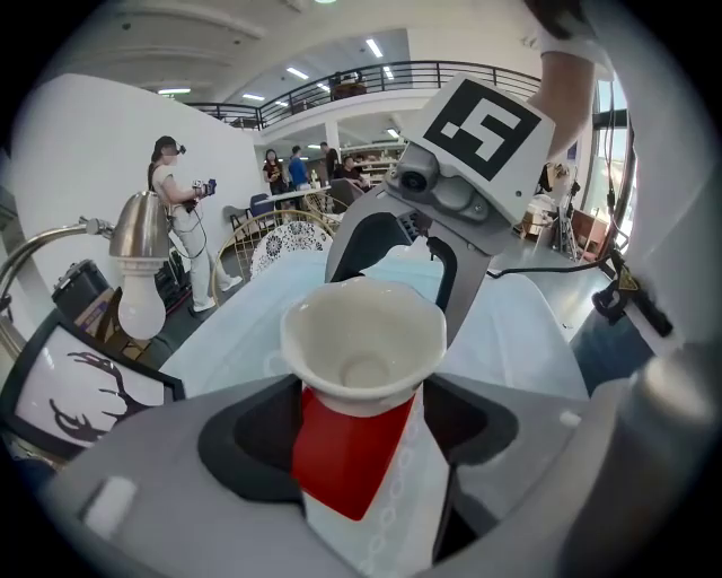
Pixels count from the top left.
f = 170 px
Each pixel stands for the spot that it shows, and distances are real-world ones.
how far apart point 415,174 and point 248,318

About 31.5 cm

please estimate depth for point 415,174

About 10.9 cm

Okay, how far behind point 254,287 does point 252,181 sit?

About 227.1 cm

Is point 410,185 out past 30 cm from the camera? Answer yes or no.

No

